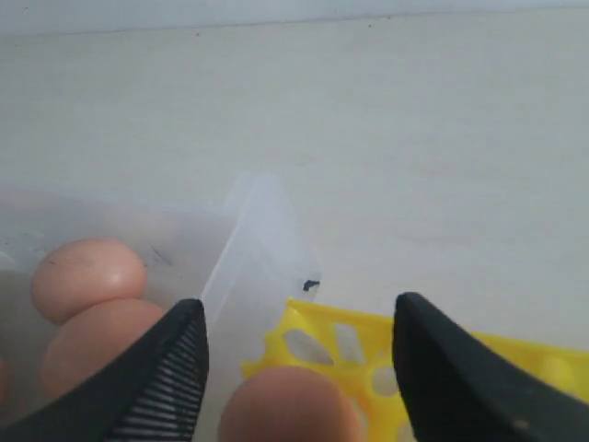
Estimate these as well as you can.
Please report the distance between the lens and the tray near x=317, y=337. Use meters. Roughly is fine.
It's 0.19 m away.
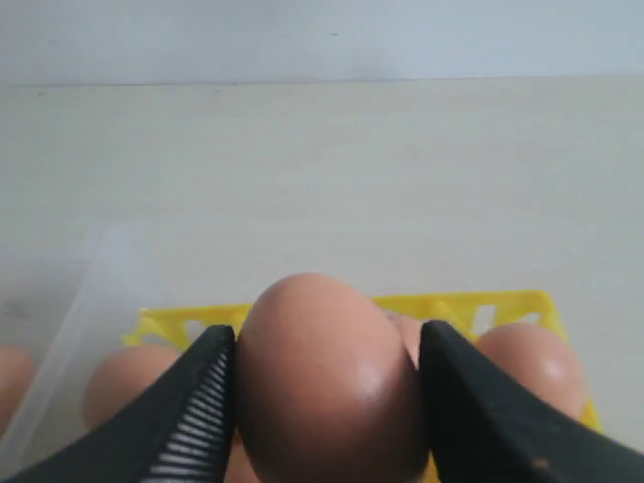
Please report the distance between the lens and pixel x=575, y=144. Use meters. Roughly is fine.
It's 0.34 m away.
